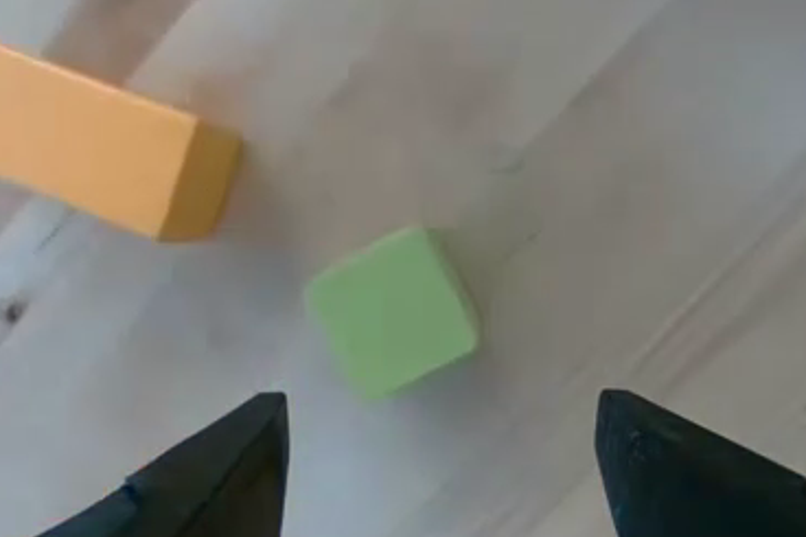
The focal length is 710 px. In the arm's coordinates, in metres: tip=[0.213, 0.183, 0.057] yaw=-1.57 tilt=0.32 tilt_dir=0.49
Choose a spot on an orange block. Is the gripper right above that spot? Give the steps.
Orange block: at (64, 134)
Where the gripper would land: (474, 361)
Gap right in the picture: about -0.091 m
Gap up in the picture: about 0.055 m
Picture right, in the arm's axes = (cos(yaw), sin(yaw)) = (cos(-1.57), sin(-1.57)) = (0.001, -1.000)
Picture up, in the arm's axes = (-sin(yaw), cos(yaw)) = (1.000, 0.001)
Move = gap right * picture right + gap up * picture up = -0.091 * (0.001, -1.000) + 0.055 * (1.000, 0.001) = (0.055, 0.091) m
New position = tip + move = (0.213, 0.183) + (0.055, 0.091) = (0.268, 0.274) m
Length of the move = sqrt(0.055^2 + 0.091^2) = 0.106 m
Lined up (within 0.02 m)? 0.106 >= 0.02, so no
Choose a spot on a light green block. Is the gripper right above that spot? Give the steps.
Light green block: at (390, 305)
Where the gripper would land: (474, 361)
Gap right in the picture: about -0.016 m
Gap up in the picture: about 0.016 m
Picture right, in the arm's axes = (cos(yaw), sin(yaw)) = (cos(-1.57), sin(-1.57)) = (0.001, -1.000)
Picture up, in the arm's axes = (-sin(yaw), cos(yaw)) = (1.000, 0.001)
Move = gap right * picture right + gap up * picture up = -0.016 * (0.001, -1.000) + 0.016 * (1.000, 0.001) = (0.016, 0.016) m
New position = tip + move = (0.213, 0.183) + (0.016, 0.016) = (0.229, 0.199) m
Length of the move = sqrt(0.016^2 + 0.016^2) = 0.023 m
Lined up (within 0.02 m)? 0.023 >= 0.02, so no
